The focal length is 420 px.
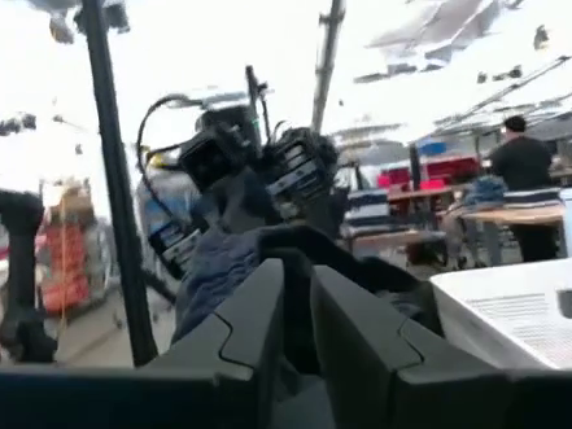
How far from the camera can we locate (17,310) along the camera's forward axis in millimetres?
763

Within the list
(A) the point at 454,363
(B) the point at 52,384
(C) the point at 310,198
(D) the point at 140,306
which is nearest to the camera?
(B) the point at 52,384

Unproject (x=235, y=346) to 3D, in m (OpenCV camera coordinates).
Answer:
(-0.008, 0.020, 0.063)

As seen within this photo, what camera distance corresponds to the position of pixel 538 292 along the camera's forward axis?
15.23 inches

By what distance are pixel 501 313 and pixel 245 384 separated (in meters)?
0.395

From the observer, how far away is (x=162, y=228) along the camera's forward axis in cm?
41.2

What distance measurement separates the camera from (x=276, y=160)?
0.401m

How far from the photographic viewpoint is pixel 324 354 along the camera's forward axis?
92mm

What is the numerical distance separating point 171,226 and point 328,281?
1.107ft

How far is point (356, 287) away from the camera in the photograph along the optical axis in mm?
91

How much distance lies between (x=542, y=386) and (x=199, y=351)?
43 mm

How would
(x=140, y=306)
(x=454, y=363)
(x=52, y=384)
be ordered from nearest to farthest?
(x=52, y=384), (x=454, y=363), (x=140, y=306)

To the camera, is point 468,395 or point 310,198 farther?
point 310,198

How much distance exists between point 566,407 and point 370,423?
0.122 ft

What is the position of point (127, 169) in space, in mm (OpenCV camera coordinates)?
(-297, -85, 770)

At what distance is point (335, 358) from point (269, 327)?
20 mm

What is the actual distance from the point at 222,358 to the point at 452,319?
1.032 ft

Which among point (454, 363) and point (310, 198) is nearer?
point (454, 363)

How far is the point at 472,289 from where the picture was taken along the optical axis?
391 millimetres

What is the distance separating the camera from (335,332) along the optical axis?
0.084m

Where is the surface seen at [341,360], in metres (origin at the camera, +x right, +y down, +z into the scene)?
(0.010, 0.028, 0.080)

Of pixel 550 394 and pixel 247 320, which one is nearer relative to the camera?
pixel 550 394

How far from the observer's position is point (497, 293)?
0.390 meters
